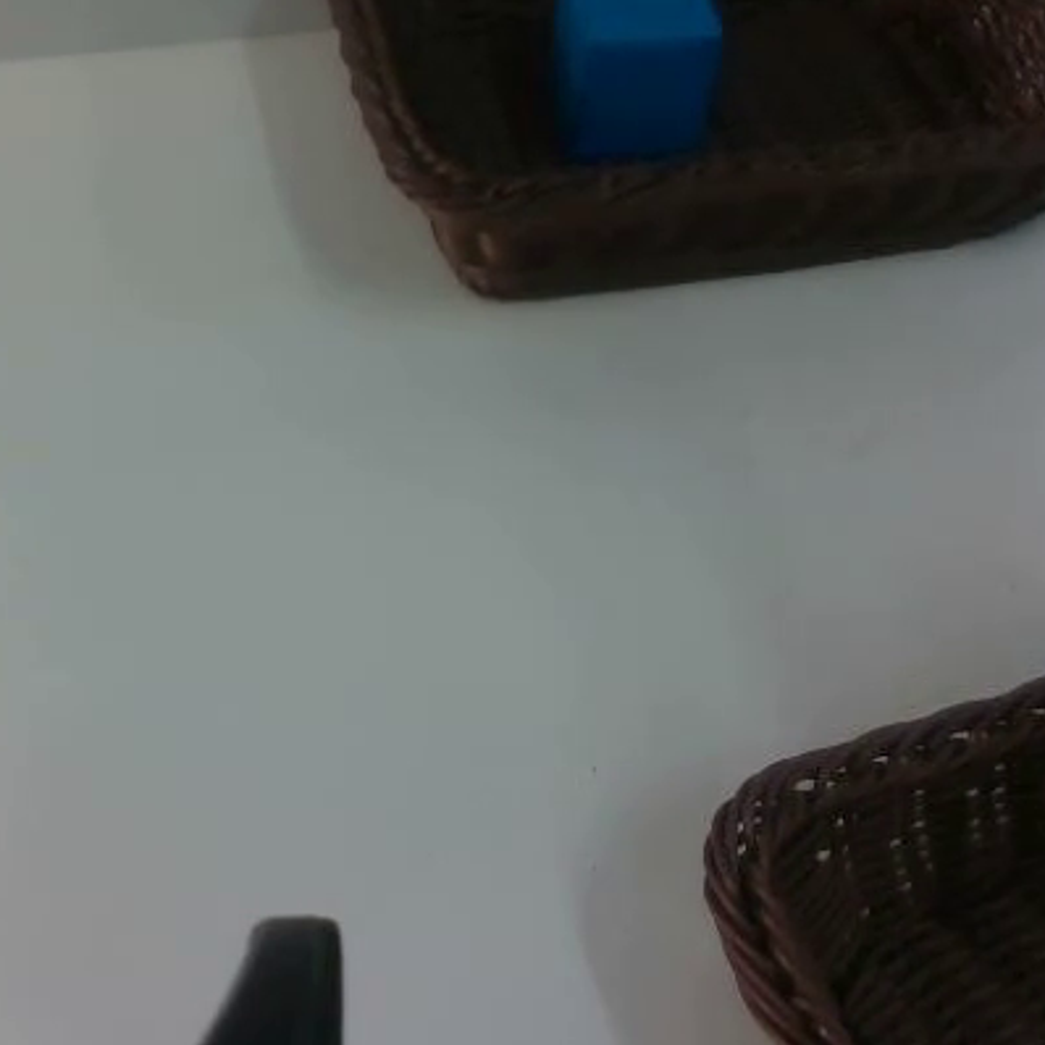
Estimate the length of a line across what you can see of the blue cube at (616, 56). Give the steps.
True span ≈ 5.7 cm
Endpoints: (555, 56), (718, 56)
Span in pixels = 718 - 555 = 163 px
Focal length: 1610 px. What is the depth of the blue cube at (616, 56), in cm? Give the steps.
Depth = focal length * true span / span in pixels = 1610 * 5.7 / 163 = 56.3 cm
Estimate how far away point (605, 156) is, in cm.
60.4
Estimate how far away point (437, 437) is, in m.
0.553
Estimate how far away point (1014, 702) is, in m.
0.419
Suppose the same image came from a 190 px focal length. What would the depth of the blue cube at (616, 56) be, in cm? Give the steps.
Depth = focal length * true span / span in pixels = 190 * 5.7 / 163 = 6.6 cm
